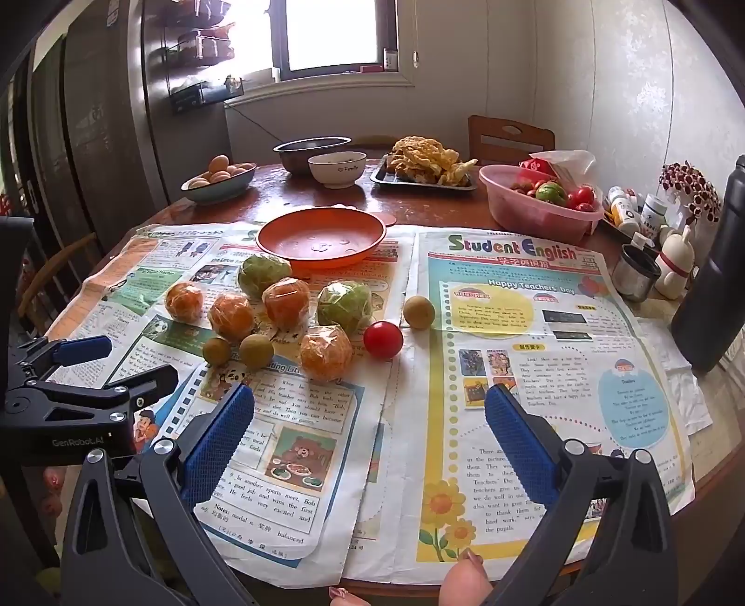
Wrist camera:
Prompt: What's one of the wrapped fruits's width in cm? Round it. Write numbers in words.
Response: Four centimetres

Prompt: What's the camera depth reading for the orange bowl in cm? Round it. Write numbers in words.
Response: Thirty-six centimetres

